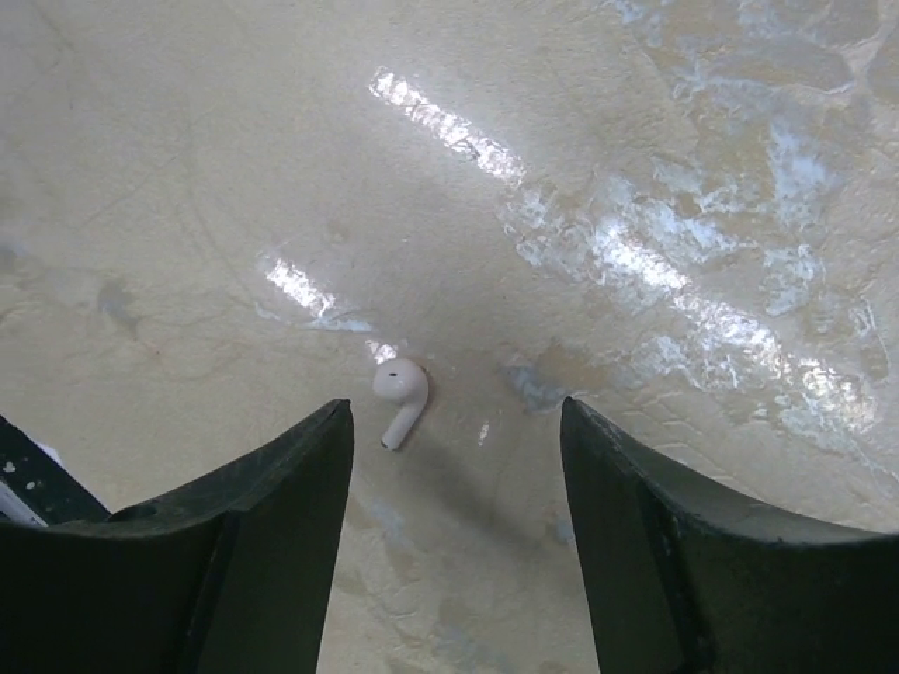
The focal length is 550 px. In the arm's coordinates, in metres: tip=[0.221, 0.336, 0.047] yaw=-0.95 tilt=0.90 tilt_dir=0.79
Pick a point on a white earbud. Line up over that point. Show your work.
White earbud: at (401, 382)
Where the gripper would land: (479, 400)
Gap right in the picture ~ -0.025 m
Gap up in the picture ~ 0.006 m
Picture right, in the arm's axes = (cos(yaw), sin(yaw)) = (cos(-0.95), sin(-0.95)) = (0.582, -0.813)
Picture up, in the arm's axes = (-sin(yaw), cos(yaw)) = (0.813, 0.582)
Move = gap right * picture right + gap up * picture up = -0.025 * (0.582, -0.813) + 0.006 * (0.813, 0.582) = (-0.010, 0.024) m
New position = tip + move = (0.221, 0.336) + (-0.010, 0.024) = (0.211, 0.360) m
Distance to move = sqrt((-0.010)**2 + 0.024**2) = 0.026 m
Lined up before the move (within 0.02 m)? 0.026 >= 0.02, so no
